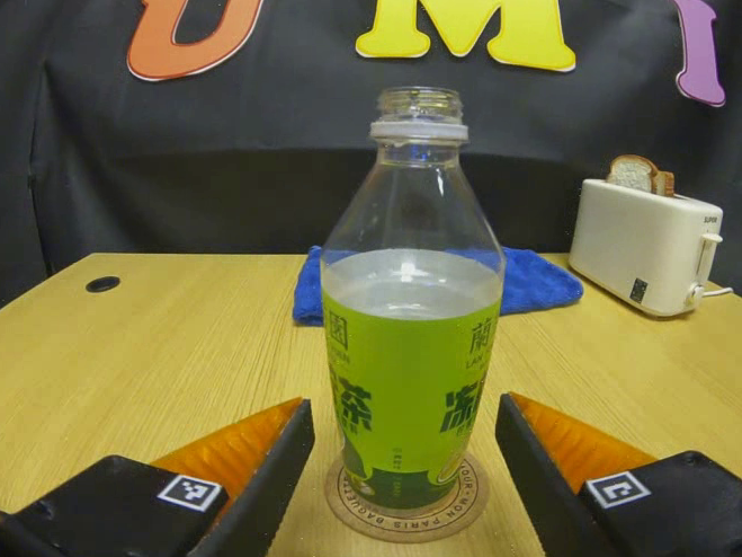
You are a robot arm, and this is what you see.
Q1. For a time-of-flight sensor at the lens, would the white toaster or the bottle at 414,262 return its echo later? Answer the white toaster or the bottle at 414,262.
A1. the white toaster

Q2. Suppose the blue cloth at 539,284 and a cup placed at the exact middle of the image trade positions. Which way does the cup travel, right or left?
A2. right

